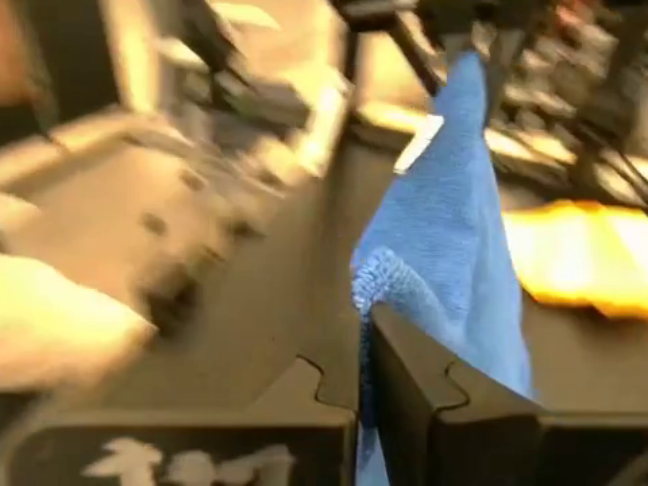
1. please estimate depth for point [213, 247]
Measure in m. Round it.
0.47 metres.
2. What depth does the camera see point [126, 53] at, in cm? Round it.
248 centimetres.
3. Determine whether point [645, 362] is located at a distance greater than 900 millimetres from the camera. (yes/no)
No.
